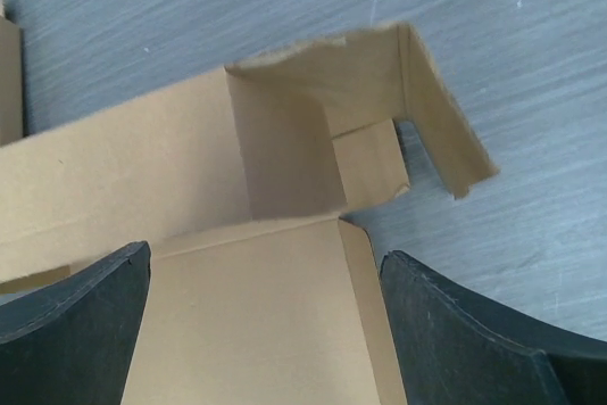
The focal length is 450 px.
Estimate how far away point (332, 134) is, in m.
0.319
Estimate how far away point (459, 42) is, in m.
0.308
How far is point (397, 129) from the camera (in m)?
0.321
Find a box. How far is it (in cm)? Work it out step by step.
Pixel: (284, 133)
Edge pixels: (170, 86), (200, 230)
Size in pixels = √((200 − 170)² + (230 − 86)²) = 147 px
Physical size ≈ 6.0 cm
Depth = focal length × physical size ÷ size in pixels = 450 × 6.0 ÷ 147 = 18.4 cm
